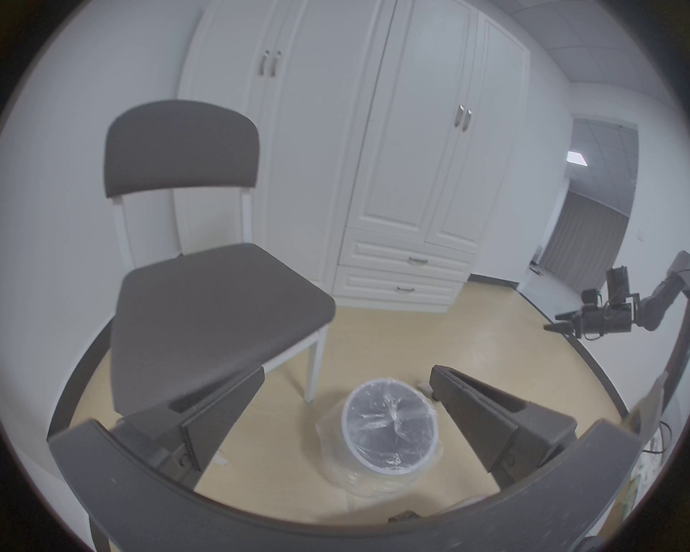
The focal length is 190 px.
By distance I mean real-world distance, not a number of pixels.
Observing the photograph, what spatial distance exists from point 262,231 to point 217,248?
35.4cm

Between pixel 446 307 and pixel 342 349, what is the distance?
0.774m

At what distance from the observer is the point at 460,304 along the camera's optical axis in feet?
4.295

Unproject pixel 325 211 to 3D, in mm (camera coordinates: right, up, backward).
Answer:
(-80, 273, -747)

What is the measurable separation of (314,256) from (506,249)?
6.731 feet

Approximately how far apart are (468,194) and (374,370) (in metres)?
0.922

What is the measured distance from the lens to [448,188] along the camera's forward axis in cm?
73.3

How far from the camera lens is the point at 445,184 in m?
0.722

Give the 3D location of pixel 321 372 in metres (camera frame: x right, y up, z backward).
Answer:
(-0.090, -0.368, -0.669)

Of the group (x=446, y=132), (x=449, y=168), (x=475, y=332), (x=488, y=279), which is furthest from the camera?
(x=488, y=279)

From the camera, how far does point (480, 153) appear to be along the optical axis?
0.645 m

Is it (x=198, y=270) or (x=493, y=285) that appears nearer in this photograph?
(x=198, y=270)

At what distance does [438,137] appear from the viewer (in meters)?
0.613

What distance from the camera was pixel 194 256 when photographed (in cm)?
37.7

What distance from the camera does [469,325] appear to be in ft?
3.609

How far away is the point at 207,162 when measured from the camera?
0.330m

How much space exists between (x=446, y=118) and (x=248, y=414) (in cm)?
131.8

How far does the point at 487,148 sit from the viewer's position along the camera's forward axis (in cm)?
63.1

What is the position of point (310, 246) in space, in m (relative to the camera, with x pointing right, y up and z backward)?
(-0.151, 0.136, -0.826)

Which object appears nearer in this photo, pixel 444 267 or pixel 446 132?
pixel 446 132

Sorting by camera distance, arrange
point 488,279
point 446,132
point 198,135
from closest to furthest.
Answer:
point 198,135, point 446,132, point 488,279

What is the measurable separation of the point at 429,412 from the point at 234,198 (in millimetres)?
974

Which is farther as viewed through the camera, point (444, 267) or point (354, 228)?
point (444, 267)
